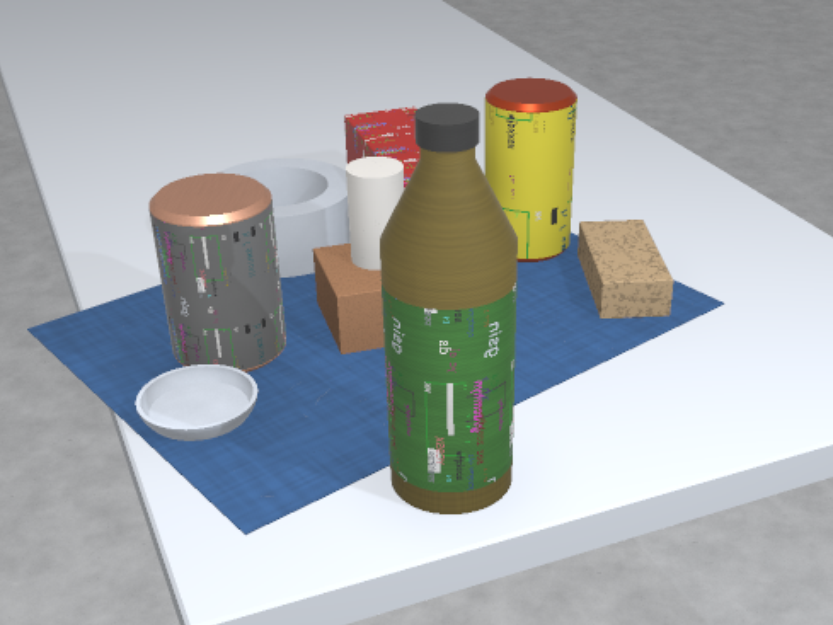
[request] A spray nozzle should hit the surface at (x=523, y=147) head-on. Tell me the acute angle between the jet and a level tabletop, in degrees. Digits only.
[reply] 0
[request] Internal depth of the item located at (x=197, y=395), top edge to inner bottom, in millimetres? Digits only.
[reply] 9
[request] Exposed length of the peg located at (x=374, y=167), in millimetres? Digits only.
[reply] 65
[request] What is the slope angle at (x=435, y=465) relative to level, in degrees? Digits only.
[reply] 90
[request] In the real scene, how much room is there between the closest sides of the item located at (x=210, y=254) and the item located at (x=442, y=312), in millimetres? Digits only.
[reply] 133
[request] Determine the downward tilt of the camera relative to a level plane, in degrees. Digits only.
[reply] 29
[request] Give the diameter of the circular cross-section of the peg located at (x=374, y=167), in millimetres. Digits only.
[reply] 37
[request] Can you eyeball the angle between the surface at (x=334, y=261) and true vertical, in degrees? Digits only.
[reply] 90
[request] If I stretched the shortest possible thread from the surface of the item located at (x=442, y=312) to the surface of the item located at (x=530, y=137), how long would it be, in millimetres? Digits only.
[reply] 235
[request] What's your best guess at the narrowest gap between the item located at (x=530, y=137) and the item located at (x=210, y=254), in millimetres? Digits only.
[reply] 186
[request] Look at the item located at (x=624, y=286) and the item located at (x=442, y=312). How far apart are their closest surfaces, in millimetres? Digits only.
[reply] 172
